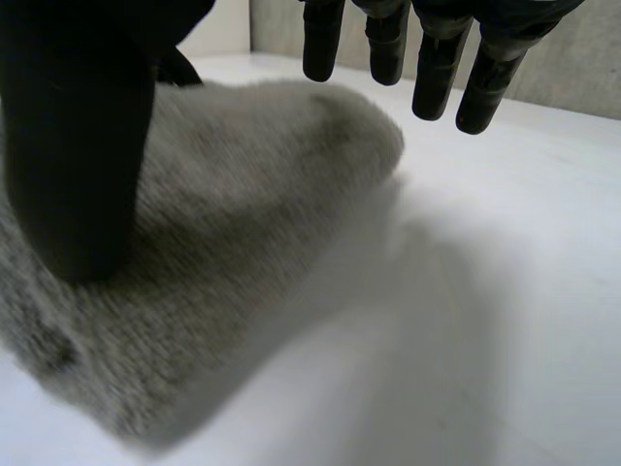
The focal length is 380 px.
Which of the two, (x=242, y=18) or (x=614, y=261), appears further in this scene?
(x=242, y=18)

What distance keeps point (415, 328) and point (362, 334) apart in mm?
26

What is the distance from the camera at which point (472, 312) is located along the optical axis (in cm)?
18.6

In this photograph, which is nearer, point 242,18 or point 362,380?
point 362,380

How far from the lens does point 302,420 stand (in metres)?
0.138

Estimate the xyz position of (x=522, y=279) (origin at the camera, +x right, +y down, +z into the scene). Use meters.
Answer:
(0.120, 0.027, 0.211)

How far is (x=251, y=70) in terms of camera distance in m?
0.680

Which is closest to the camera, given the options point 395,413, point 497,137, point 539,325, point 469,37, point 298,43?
point 395,413

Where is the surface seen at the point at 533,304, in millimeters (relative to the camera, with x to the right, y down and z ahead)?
(114, 38, 192)

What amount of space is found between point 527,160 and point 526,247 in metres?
0.162

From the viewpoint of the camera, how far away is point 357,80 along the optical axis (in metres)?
0.656

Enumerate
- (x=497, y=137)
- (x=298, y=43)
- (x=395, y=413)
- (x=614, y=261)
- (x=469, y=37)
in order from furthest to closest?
(x=298, y=43)
(x=469, y=37)
(x=497, y=137)
(x=614, y=261)
(x=395, y=413)

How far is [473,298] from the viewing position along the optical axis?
194 mm

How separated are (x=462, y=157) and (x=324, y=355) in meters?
0.274

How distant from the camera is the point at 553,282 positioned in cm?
20.9

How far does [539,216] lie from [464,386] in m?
0.176

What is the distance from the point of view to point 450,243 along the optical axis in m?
0.237

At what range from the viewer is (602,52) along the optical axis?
1.583 ft

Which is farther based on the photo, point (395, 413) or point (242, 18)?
point (242, 18)

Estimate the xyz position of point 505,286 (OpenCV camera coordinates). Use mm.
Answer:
(105, 30, 203)

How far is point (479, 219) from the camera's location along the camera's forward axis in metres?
0.265

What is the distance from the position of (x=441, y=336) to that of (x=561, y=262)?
0.109m

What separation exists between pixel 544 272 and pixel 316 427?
16.3 cm
